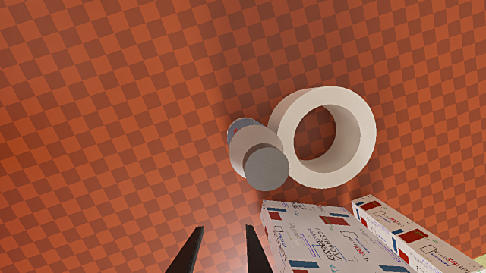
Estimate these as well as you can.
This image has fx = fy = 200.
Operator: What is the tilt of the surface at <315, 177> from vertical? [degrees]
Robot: 90°
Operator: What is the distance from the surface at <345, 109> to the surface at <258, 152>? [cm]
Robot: 14.0 centimeters
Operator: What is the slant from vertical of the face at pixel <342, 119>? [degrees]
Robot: 0°
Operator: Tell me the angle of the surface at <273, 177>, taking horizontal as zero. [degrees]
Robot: 0°
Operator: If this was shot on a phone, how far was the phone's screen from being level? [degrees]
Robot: 12°
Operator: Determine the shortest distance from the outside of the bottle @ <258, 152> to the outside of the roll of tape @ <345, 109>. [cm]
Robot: 0.5 centimeters
